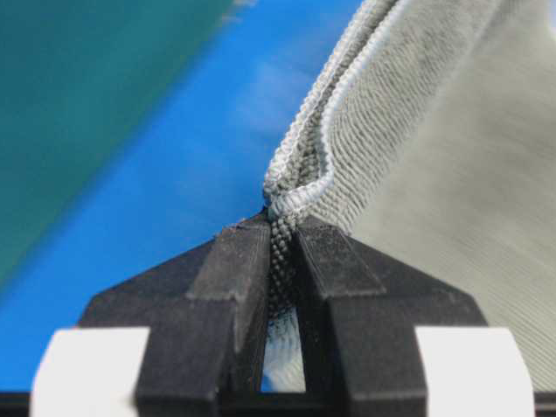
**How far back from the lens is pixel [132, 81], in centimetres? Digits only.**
24.7

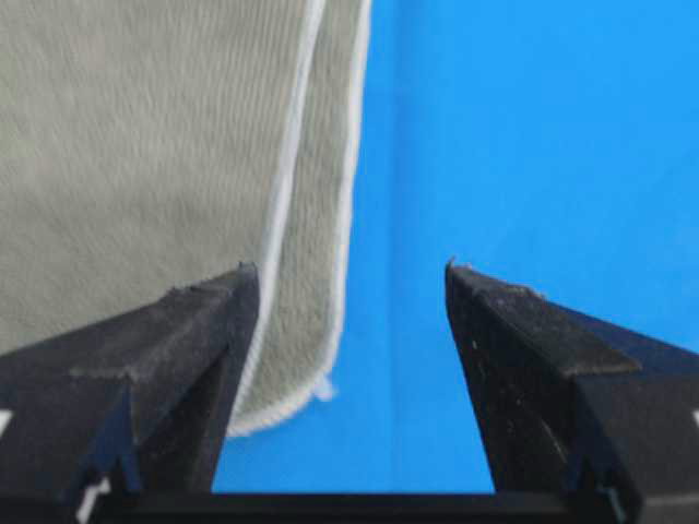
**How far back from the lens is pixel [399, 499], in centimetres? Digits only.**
7.6

